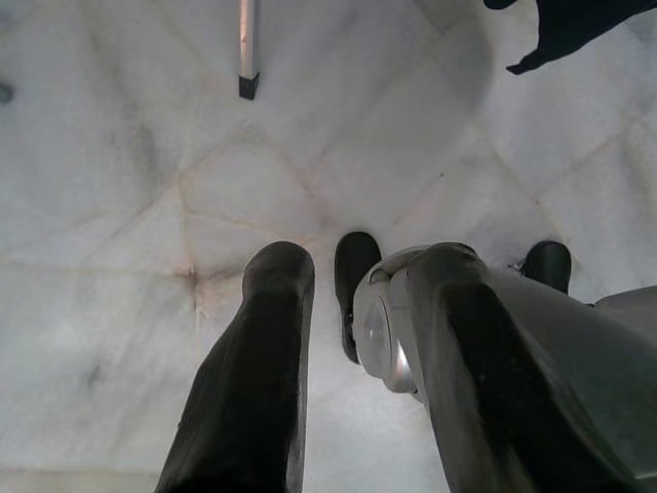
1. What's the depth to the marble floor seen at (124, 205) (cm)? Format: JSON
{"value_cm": 58.9}
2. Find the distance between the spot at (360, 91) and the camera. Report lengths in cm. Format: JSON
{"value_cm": 58.9}
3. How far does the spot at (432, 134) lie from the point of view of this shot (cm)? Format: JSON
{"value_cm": 59.9}
